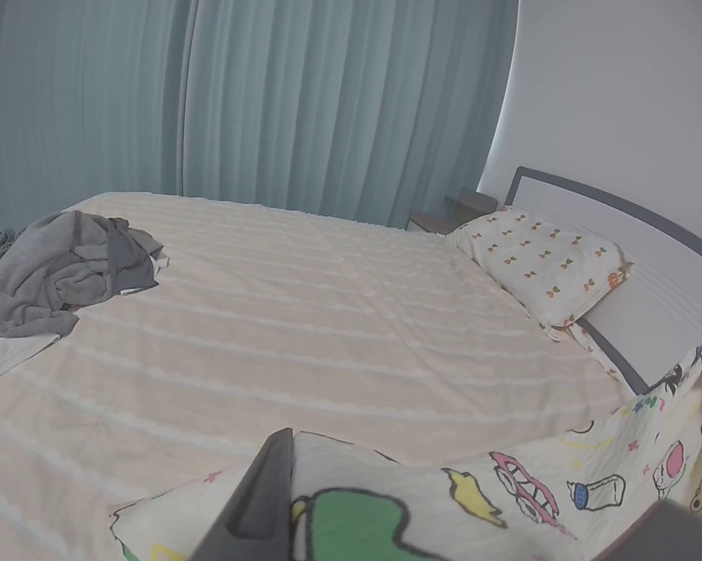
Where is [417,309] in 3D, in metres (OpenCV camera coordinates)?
(0.149, 0.064, 0.602)

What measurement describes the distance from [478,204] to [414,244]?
629 mm

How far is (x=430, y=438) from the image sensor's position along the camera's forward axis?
30.2 centimetres

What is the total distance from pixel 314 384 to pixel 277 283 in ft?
0.887

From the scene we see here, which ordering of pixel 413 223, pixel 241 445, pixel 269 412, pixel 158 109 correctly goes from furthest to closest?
pixel 413 223 > pixel 158 109 > pixel 269 412 > pixel 241 445

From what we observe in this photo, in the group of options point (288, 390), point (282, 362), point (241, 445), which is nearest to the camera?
point (241, 445)

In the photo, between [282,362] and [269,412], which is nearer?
[269,412]

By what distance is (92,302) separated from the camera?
1.078 feet

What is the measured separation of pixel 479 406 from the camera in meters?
0.382

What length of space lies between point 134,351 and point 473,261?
3.606ft

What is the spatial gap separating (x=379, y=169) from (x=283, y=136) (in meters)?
0.533

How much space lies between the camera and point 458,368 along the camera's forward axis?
45.2cm

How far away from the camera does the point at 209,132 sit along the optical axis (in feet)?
3.661

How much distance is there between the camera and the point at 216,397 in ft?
0.908

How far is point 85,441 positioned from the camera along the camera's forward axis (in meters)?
0.161

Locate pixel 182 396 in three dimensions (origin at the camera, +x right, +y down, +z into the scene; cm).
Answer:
(-19.9, 14.1, 26.1)

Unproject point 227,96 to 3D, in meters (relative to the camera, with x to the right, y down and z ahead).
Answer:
(-0.553, -0.911, 1.059)

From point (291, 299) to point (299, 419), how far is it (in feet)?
0.865

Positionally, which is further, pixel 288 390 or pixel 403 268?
pixel 403 268

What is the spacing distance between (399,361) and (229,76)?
4.632ft

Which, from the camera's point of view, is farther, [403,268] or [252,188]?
[252,188]

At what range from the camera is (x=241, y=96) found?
1.076 m

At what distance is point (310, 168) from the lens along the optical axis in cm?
132.2
